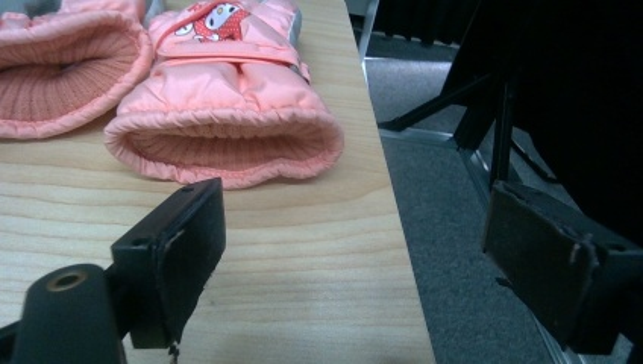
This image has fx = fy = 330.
* **shallower of the point at (414, 15) and the point at (299, 123):** The point at (299, 123)
* **viewer distance to the point at (23, 217):** 0.131 m
* **range to the point at (132, 179):** 0.153 m
* **farther item, the point at (225, 260) vs the point at (461, 126):** The point at (461, 126)
